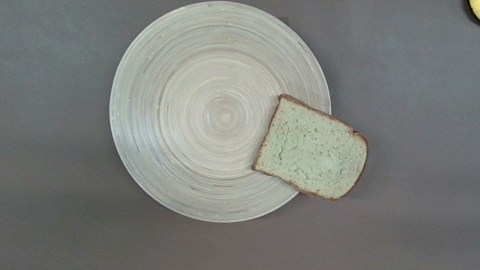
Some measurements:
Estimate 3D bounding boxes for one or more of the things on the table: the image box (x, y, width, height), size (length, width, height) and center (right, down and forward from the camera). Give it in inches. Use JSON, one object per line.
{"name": "round white plate", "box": [110, 2, 220, 220], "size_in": [11.6, 11.1, 1.3], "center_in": [-1.4, -1.1, 20.1]}

